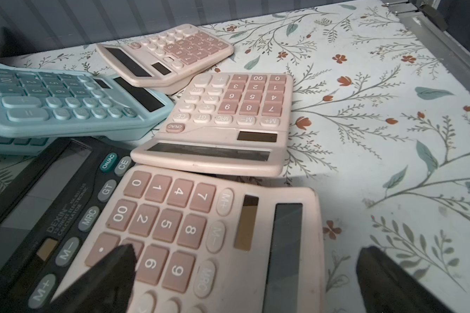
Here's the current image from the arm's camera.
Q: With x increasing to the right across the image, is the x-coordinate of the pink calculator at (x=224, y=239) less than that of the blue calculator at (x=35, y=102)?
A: no
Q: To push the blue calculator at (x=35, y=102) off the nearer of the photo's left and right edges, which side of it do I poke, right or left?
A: right
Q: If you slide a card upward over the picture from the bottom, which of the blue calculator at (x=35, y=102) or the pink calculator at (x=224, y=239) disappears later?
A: the blue calculator
